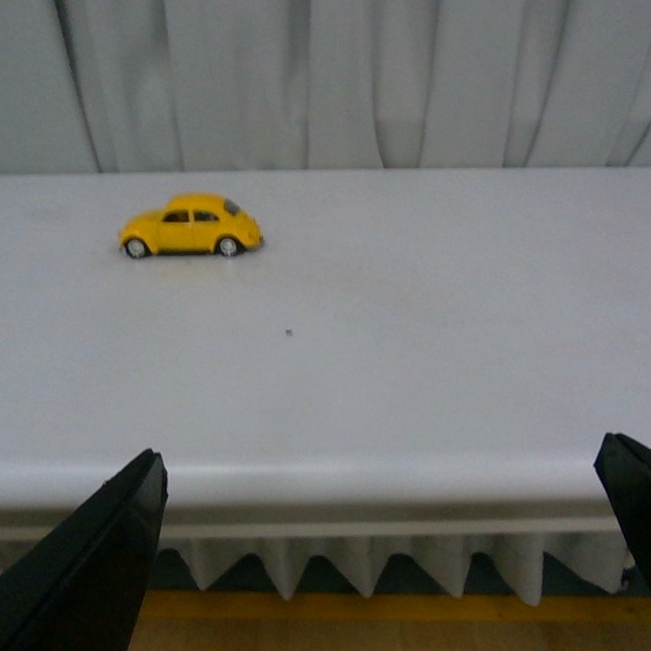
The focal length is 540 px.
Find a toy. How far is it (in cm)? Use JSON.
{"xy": [195, 223], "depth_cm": 48.0}
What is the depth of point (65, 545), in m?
0.07
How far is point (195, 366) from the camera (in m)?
0.36
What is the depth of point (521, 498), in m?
0.28
